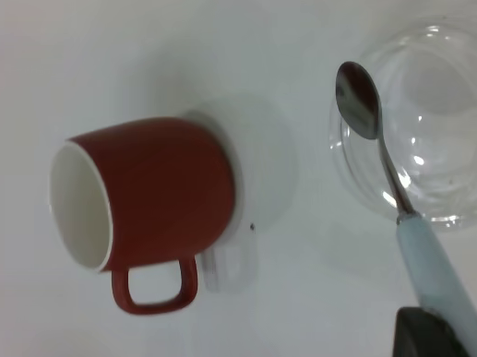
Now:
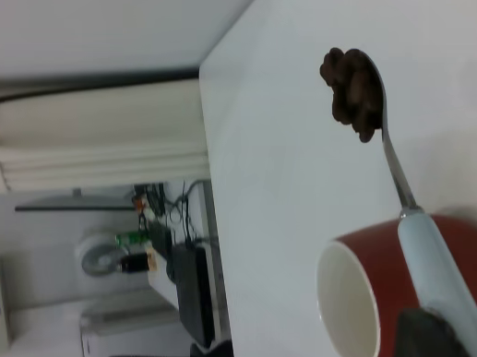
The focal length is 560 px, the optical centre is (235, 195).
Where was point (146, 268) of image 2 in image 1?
out of view
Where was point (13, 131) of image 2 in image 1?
out of view
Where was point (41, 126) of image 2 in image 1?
out of view
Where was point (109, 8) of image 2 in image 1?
out of view
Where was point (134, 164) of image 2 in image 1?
out of view
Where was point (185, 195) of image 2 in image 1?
out of view
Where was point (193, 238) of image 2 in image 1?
out of view
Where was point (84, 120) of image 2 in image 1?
out of view
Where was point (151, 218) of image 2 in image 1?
out of view
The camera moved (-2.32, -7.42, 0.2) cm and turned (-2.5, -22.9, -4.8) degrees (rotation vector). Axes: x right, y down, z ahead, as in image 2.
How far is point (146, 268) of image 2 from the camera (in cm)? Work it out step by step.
Match in image 1: out of view, so can't triangulate
Depth by eye ~ 229.7 cm
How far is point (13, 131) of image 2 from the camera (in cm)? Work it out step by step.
Match in image 1: out of view, so can't triangulate
Depth by eye ~ 82.9 cm
